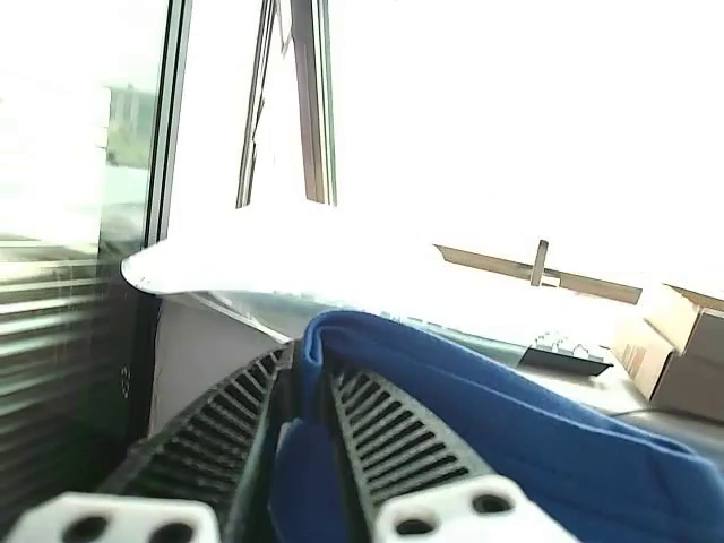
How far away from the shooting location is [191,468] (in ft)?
0.282

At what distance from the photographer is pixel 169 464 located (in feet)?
0.280

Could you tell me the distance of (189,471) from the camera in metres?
0.086
